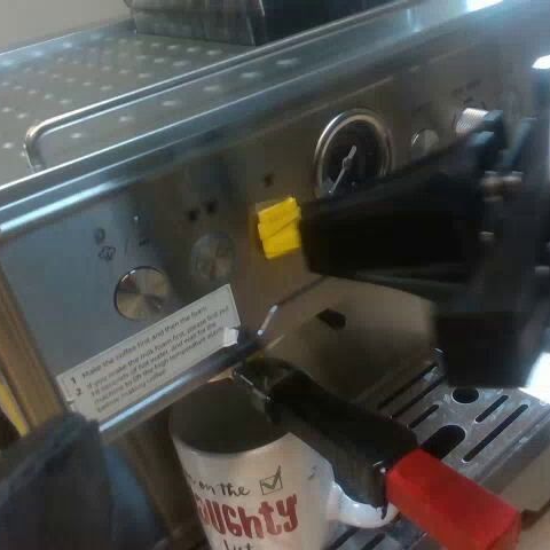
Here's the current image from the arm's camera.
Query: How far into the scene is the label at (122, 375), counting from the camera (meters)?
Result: Approximately 0.242 m.
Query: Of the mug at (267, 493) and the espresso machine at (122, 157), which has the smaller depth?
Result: The espresso machine.
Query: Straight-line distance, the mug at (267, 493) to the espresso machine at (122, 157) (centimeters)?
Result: Approximately 20.0 cm.
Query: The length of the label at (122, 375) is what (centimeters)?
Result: Approximately 6.8 cm.
